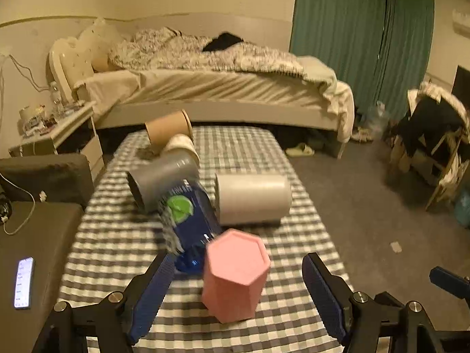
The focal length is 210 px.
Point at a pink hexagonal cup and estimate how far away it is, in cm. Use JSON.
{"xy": [235, 274], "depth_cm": 15.0}
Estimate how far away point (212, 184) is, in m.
0.368
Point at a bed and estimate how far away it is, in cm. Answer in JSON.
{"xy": [211, 83], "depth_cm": 110.4}
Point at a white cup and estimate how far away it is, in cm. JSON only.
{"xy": [251, 198], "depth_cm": 26.9}
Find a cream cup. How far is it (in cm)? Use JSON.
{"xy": [182, 146], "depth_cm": 32.9}
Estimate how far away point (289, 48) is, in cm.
215.0
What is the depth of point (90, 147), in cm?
102.0
